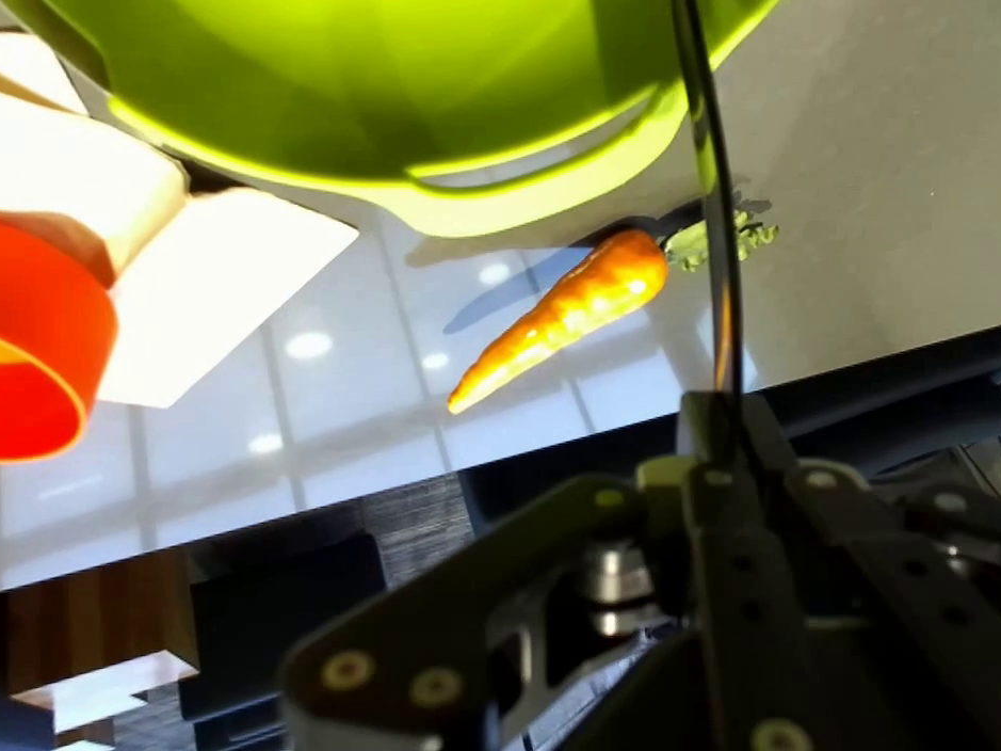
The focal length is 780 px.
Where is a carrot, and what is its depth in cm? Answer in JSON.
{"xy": [613, 283], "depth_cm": 40.2}
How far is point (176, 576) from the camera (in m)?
2.455
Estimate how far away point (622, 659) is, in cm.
12.3
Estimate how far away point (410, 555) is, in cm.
385.1
